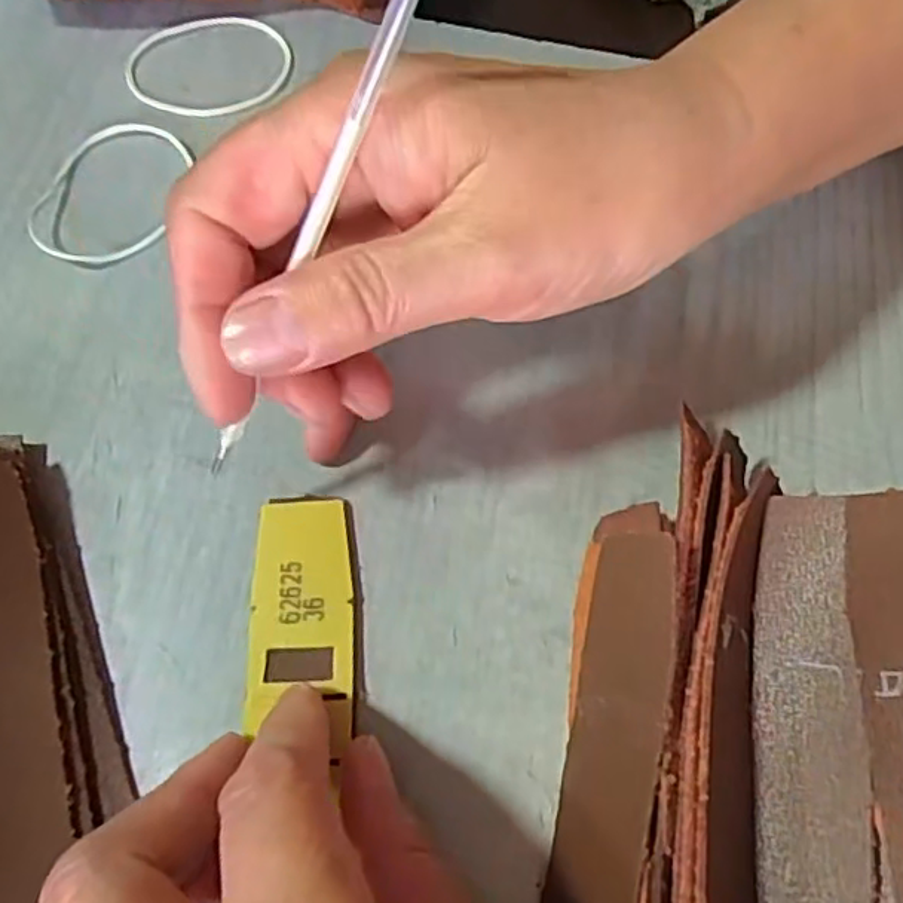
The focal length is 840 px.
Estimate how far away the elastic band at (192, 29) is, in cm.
28.5
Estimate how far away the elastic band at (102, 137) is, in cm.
26.2
